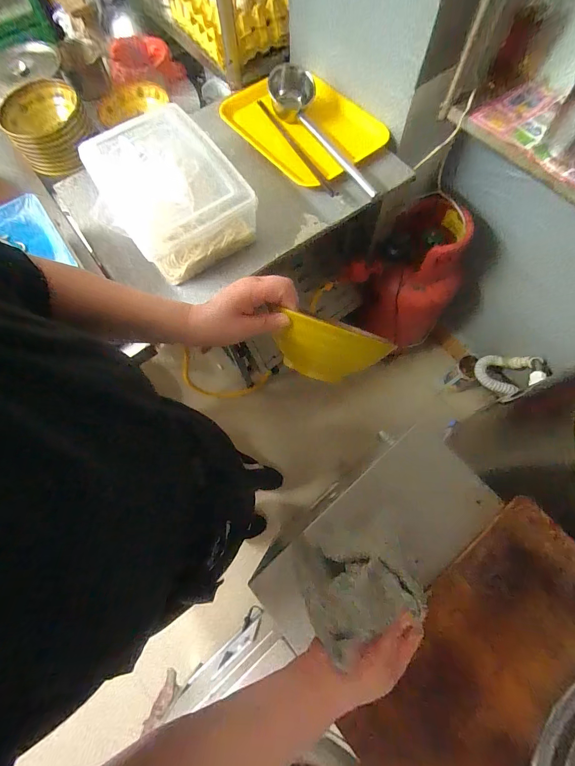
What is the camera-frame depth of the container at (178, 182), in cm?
71.1
